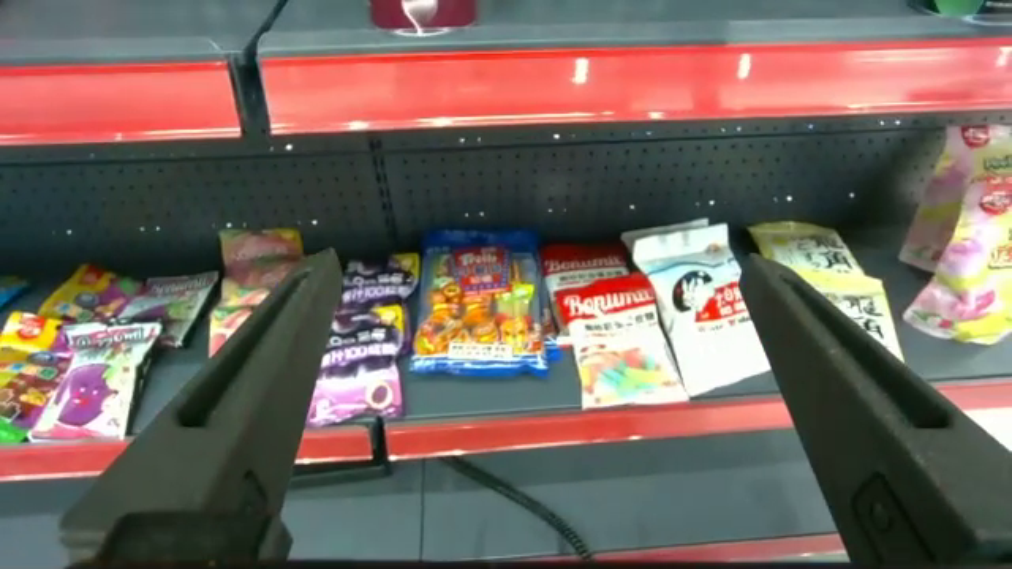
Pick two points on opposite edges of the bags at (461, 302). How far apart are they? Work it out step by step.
Physical size ≈ 15.6 cm
Edge pixels: (418, 302), (541, 302)
Size in the image = 541 - 418 = 123 px
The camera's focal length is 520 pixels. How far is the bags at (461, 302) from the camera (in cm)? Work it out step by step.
Depth = focal length * physical size / size in the image = 520 * 15.6 / 123 = 66.0 cm
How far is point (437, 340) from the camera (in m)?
0.623
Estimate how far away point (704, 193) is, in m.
0.747
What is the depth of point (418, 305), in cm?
66.2
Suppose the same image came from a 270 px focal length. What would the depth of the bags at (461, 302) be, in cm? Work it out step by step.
Depth = focal length * physical size / size in the image = 270 * 15.6 / 123 = 34.2 cm
